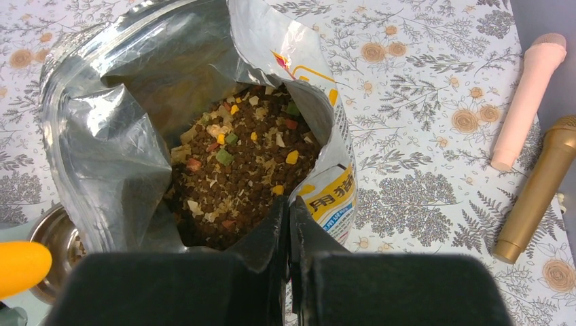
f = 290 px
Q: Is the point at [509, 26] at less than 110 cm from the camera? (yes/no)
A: Yes
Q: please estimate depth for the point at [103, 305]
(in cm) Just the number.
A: 3.1
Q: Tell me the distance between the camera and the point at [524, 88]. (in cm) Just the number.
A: 43.6
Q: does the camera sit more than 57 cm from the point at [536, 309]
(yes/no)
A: No
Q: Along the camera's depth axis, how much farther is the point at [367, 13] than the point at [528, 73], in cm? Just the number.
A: 7.1
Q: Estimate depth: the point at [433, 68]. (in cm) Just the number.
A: 47.8
